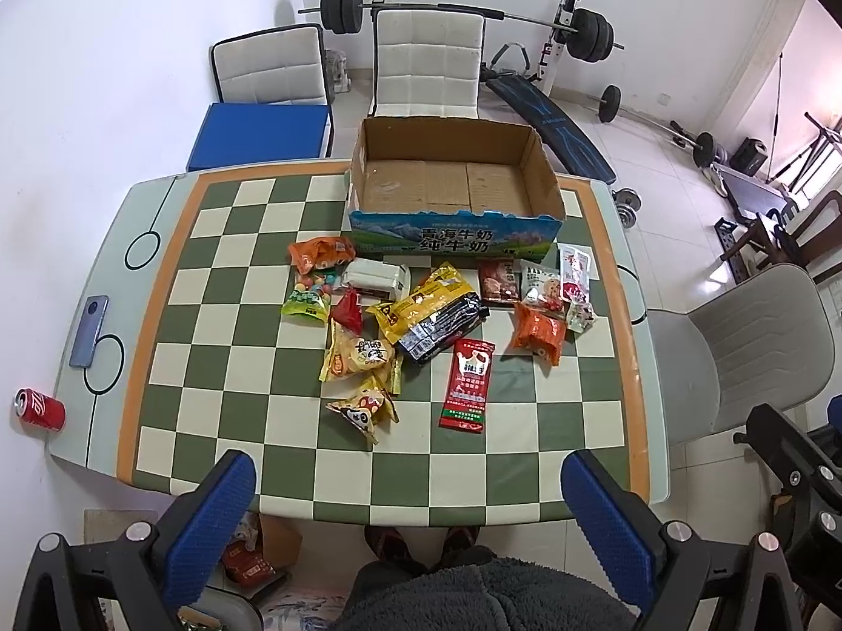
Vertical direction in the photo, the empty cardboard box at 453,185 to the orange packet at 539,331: down.
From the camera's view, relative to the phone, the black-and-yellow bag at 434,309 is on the right.
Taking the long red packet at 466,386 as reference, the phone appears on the left side in the photo.
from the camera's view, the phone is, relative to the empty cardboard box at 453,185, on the left.
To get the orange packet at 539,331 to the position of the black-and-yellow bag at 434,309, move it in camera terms 15.6 cm to the left, 3.1 cm up and 1.1 cm forward.
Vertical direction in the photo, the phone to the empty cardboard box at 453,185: up.
